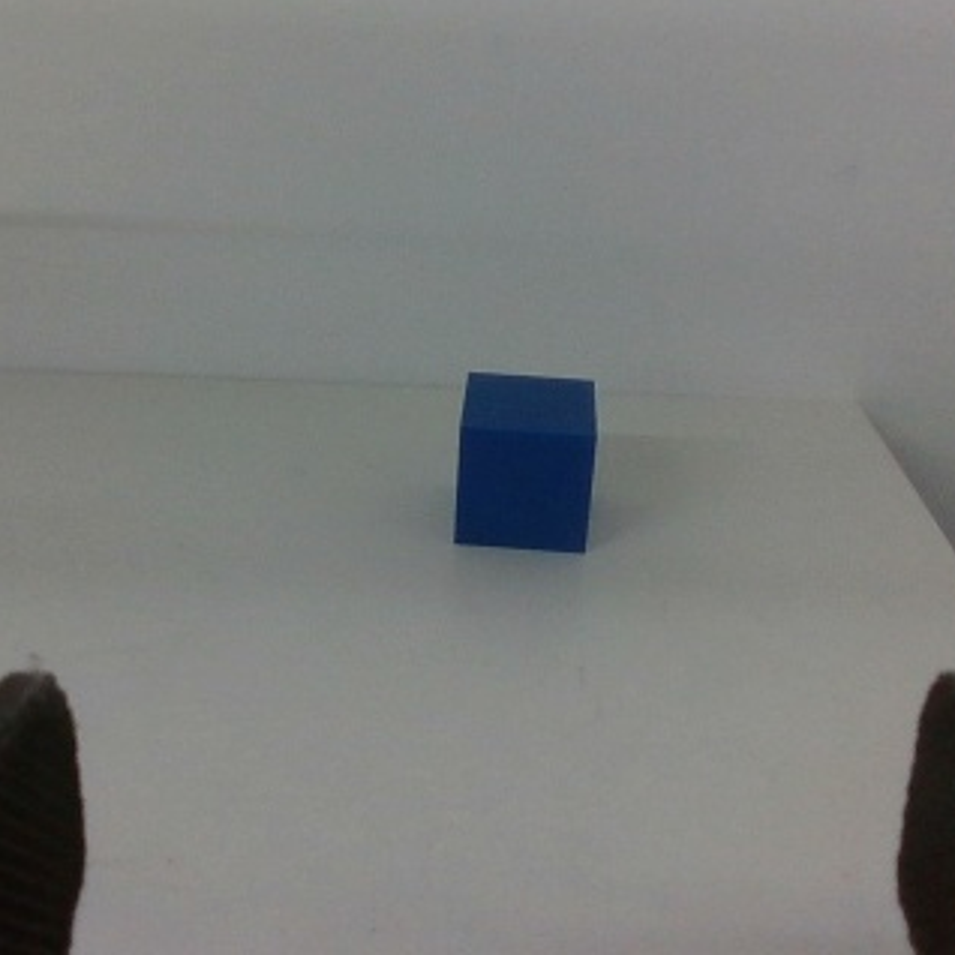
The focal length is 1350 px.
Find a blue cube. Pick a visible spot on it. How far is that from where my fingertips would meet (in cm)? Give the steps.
Where the fingertips would meet: pixel (487, 787), depth ~ 11.9 cm
Blue cube: pixel (527, 442), depth ~ 49.3 cm
Forward = object depth - fingertip depth = 49.3 - 11.9 = 37.4 cm
Right of the fingertips ~ 3.8 cm
Down from the fingertips ~ -2.4 cm
Total distance = sqrt(forward**2 + right**2 + down**2) = sqrt(37.4**2 + 3.8**2 + (-2.4)**2) = 37.7 cm
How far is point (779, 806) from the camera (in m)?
0.392
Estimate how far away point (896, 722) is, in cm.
43.0
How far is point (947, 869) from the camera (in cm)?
11.1
